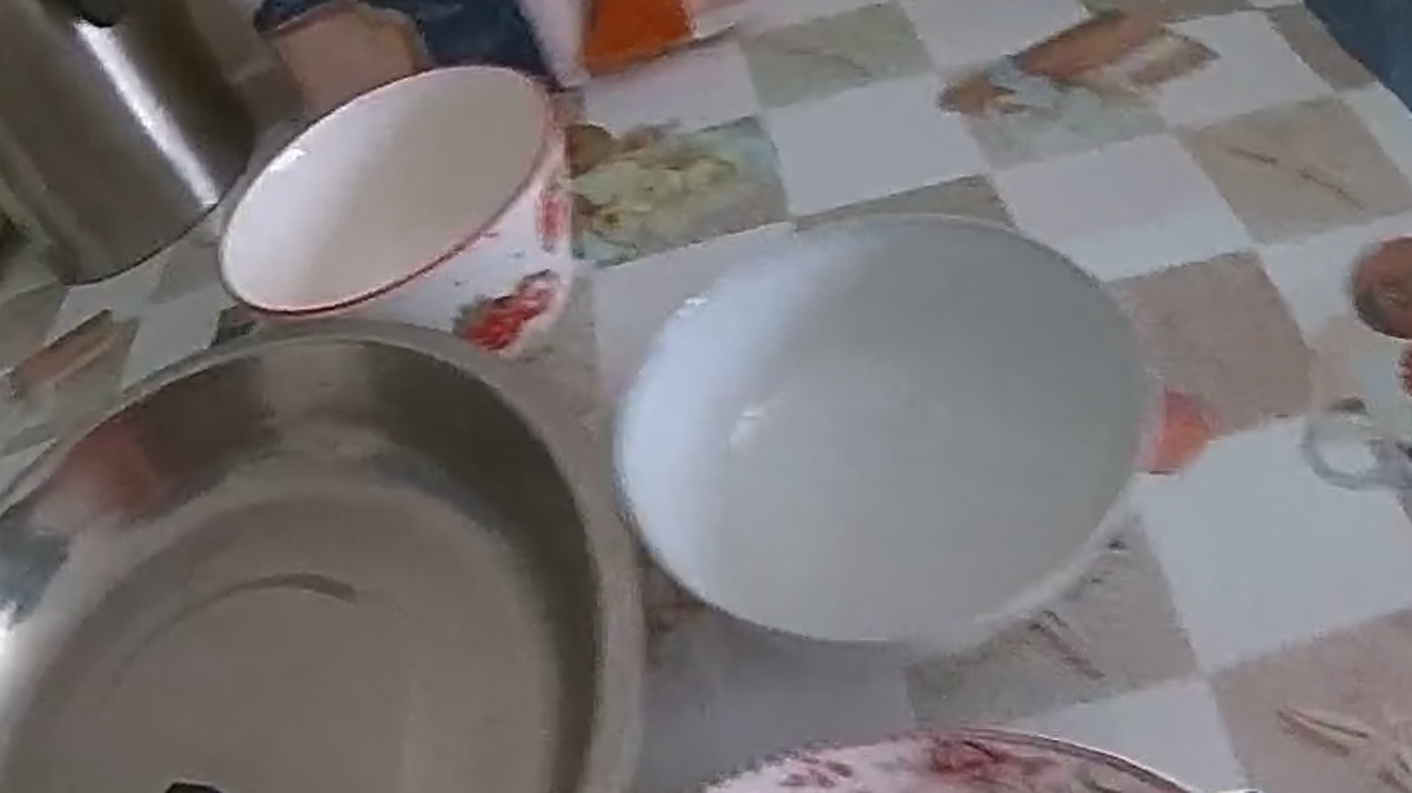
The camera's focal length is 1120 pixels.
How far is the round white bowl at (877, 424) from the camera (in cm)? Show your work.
Actual span ≈ 11.4 cm
Edge pixels: (619, 398), (1143, 458)
Apparent span = sqrt((1143 - 619)^2 + (458 - 398)^2) = 527 px
Depth = focal length * actual span / apparent span = 1120 * 11.4 / 527 = 24.2 cm
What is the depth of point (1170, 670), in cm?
23.3
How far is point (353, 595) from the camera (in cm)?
27.0
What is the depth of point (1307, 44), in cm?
34.8
